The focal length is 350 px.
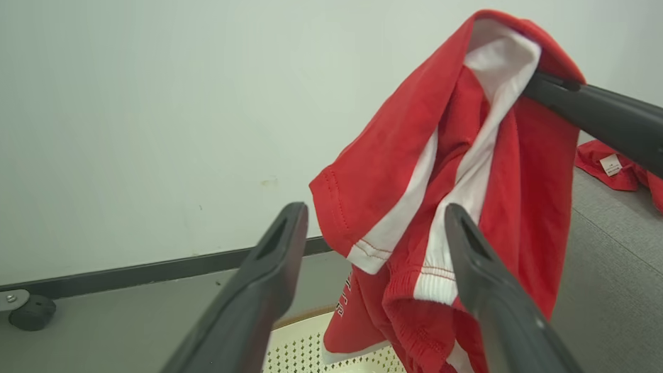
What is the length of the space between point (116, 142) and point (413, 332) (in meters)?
0.60

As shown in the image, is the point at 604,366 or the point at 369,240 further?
the point at 604,366

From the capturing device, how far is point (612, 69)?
0.80 m

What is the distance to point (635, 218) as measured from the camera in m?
0.44

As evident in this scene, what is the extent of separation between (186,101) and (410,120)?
53.4cm

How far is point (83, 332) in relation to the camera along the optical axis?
63.6 centimetres

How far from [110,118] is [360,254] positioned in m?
0.57

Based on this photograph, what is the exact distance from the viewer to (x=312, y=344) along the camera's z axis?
54.3 centimetres

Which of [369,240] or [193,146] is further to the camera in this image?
[193,146]

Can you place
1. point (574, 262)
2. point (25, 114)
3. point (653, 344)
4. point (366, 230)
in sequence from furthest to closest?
point (25, 114)
point (574, 262)
point (653, 344)
point (366, 230)

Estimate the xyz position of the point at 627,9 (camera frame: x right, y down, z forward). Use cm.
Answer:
(68.2, -41.5, 71.7)

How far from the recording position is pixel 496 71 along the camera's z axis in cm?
14.3

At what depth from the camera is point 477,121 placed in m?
0.14

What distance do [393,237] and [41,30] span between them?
1.926 feet

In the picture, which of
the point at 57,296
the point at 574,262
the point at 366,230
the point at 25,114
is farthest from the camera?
the point at 57,296

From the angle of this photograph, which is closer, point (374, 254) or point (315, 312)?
point (374, 254)

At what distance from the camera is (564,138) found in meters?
0.16

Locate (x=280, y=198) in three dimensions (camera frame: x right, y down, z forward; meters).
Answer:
(-0.104, 0.027, 0.734)

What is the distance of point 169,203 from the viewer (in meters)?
0.67

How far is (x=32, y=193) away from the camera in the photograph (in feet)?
1.95

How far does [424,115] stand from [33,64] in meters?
0.60

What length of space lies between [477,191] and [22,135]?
2.180ft

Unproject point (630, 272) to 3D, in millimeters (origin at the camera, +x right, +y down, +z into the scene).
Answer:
(394, 113, 400)
